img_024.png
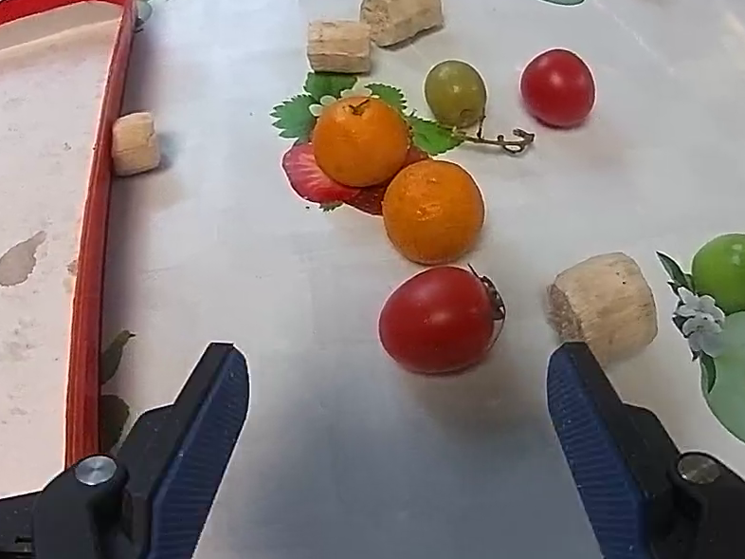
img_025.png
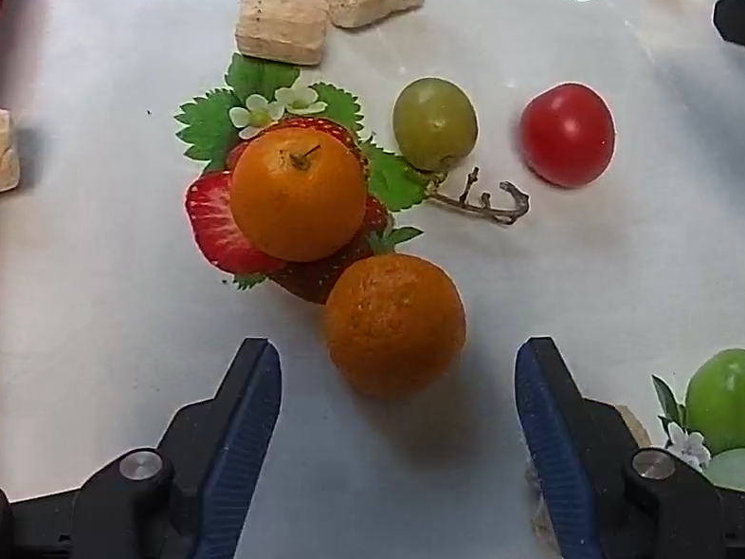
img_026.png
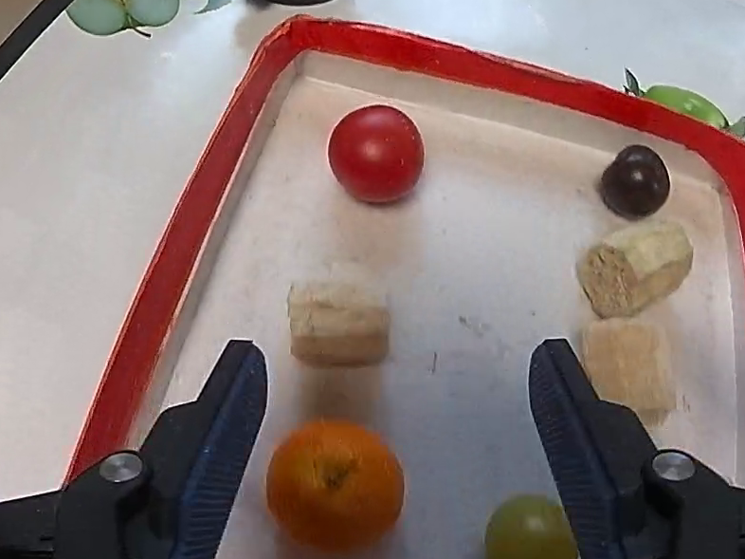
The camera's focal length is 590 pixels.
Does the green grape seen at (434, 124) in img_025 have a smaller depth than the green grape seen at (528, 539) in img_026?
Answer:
no
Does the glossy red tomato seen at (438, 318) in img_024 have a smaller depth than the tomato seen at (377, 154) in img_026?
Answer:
yes
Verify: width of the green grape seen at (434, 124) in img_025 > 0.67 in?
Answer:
yes
